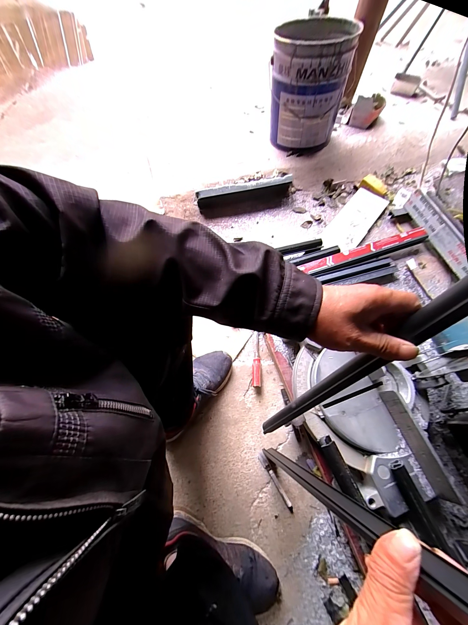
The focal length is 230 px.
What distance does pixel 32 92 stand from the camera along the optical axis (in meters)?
1.23

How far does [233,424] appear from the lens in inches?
25.49

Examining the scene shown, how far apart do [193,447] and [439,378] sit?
62.2 centimetres

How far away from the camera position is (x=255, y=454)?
2.035ft

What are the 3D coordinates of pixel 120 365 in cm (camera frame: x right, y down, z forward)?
(-11.5, 5.3, 23.5)

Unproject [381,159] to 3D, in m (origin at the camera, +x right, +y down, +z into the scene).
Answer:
(0.627, -0.649, 0.989)

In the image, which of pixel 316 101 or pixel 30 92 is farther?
pixel 30 92

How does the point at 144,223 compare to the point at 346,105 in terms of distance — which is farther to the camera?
the point at 346,105

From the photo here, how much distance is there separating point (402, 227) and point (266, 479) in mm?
998

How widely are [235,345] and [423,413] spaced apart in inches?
19.71

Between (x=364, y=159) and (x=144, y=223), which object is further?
(x=364, y=159)

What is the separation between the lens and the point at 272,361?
70.6 cm

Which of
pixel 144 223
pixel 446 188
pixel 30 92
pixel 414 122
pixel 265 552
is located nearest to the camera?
pixel 144 223

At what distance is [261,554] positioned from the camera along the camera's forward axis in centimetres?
52.7

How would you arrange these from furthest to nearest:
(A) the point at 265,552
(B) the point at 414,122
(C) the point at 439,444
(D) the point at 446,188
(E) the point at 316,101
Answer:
(B) the point at 414,122, (D) the point at 446,188, (E) the point at 316,101, (C) the point at 439,444, (A) the point at 265,552

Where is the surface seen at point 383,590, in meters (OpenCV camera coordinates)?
(0.101, 0.189, 0.158)

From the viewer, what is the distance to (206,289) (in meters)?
0.24

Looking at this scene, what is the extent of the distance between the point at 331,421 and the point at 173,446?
41.5 centimetres

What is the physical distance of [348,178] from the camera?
0.96 m

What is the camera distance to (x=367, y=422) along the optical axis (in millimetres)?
548

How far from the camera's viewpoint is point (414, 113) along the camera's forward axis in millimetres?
1077

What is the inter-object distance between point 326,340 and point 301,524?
57.4cm

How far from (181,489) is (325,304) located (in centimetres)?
62.0
